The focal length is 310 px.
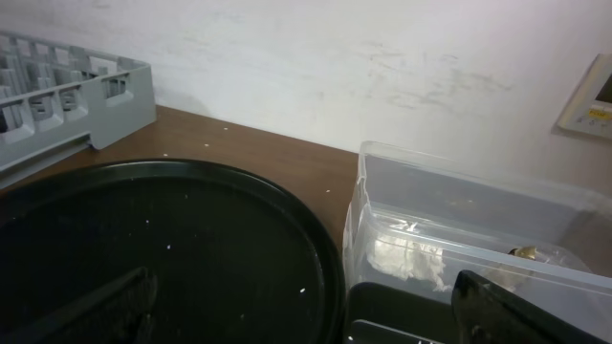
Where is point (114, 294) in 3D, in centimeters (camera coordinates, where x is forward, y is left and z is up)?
(7.5, 4.6, -3.0)

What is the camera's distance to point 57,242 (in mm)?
300

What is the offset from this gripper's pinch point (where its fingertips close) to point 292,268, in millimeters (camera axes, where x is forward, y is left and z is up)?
(227, 11, -67)

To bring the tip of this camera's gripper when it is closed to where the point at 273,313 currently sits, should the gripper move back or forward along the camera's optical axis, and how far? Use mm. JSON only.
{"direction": "forward", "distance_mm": 178}

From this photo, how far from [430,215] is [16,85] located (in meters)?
0.73

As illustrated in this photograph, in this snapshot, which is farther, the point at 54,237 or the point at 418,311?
the point at 54,237

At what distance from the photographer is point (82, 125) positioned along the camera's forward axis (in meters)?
0.43

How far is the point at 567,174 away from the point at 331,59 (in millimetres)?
494

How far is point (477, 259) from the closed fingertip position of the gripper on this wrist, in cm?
21.0

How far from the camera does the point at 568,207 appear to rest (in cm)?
40.4

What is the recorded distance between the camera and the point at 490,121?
56.2 centimetres

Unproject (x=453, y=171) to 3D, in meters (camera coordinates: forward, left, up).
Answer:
(0.401, -0.195, -0.001)

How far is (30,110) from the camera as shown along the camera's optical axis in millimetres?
355

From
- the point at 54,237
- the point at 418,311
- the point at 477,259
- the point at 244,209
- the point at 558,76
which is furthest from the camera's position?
the point at 558,76

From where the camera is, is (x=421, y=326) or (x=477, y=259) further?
(x=421, y=326)

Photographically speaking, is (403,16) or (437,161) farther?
(403,16)

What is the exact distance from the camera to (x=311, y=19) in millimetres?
541

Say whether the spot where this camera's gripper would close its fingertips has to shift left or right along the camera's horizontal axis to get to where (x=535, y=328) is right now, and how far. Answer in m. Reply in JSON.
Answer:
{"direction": "right", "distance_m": 0.047}

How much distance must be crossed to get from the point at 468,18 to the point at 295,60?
29.5 cm

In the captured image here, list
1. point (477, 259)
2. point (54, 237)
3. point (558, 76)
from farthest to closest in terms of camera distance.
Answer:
point (558, 76) > point (54, 237) > point (477, 259)

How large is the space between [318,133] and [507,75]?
0.34 m

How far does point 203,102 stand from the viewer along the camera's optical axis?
2.131 ft

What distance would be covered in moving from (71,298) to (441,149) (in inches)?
23.42

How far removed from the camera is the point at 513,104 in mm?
541

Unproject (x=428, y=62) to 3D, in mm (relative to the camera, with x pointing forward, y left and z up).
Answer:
(536, -218, 188)

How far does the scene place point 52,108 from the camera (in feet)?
1.27

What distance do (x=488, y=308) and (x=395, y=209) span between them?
0.37 metres
